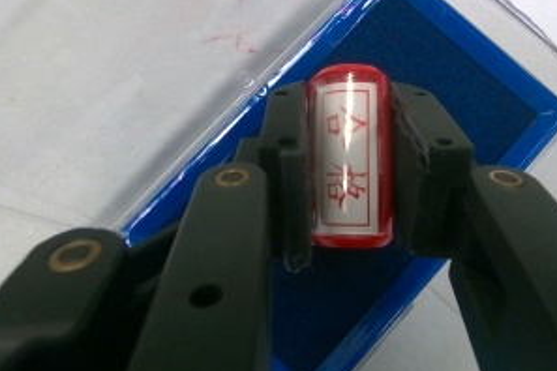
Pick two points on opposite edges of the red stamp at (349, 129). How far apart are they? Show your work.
True span ≈ 4.8 cm
Edge pixels: (348, 64), (353, 247)
Span in the image = √((353 − 348)² + (247 − 64)²) = 183 px
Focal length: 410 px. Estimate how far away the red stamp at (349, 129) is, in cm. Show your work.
Depth = focal length × true span / span in the image = 410 × 4.8 / 183 = 10.8 cm
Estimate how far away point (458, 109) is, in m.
0.14
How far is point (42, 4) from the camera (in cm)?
15.6
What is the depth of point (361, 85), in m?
0.10
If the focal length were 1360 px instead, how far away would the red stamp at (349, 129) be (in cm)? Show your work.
Depth = focal length × true span / span in the image = 1360 × 4.8 / 183 = 35.7 cm
